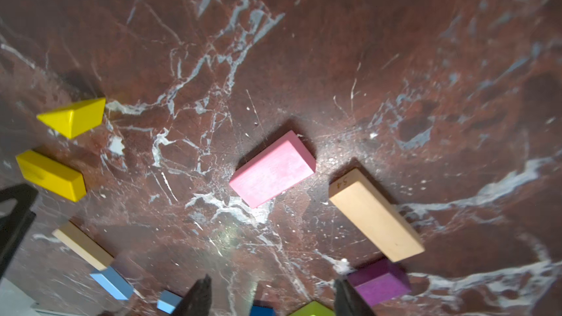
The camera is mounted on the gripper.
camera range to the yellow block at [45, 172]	227 millimetres
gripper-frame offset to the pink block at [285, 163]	right: 8 millimetres, up: 19 millimetres, forward: 72 millimetres
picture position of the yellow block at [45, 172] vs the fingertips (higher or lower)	higher
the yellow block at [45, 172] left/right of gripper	left
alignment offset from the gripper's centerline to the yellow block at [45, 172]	left: 236 millimetres, down: 24 millimetres
